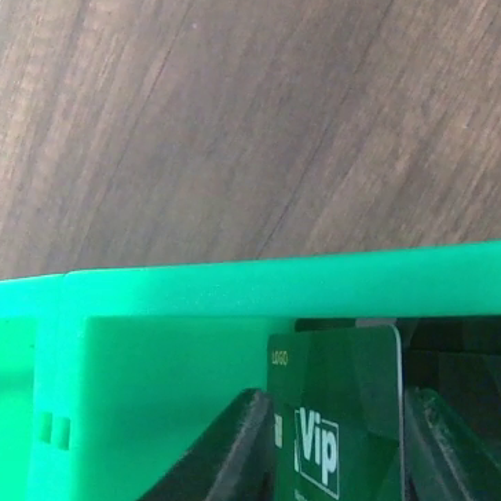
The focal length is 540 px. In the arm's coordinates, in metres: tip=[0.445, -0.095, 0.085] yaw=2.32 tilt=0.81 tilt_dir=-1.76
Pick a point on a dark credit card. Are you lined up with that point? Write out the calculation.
Dark credit card: at (335, 380)
Where the gripper would land if lowered straight down: (369, 415)
Error right in the picture ≈ -0.014 m
Error up in the picture ≈ 0.005 m
Picture right, in the arm's axes = (cos(yaw), sin(yaw)) = (cos(2.32), sin(2.32)) = (-0.681, 0.732)
Picture up, in the arm's axes = (-sin(yaw), cos(yaw)) = (-0.732, -0.681)
Move = error right * picture right + error up * picture up = -0.014 * (-0.681, 0.732) + 0.005 * (-0.732, -0.681) = (0.006, -0.014) m
Target = tip + move = (0.445, -0.095) + (0.006, -0.014) = (0.451, -0.109) m
Distance to move = sqrt(0.006^2 + (-0.014)^2) = 0.015 m
Lined up (within 0.02 m)? 0.015 < 0.02, so yes
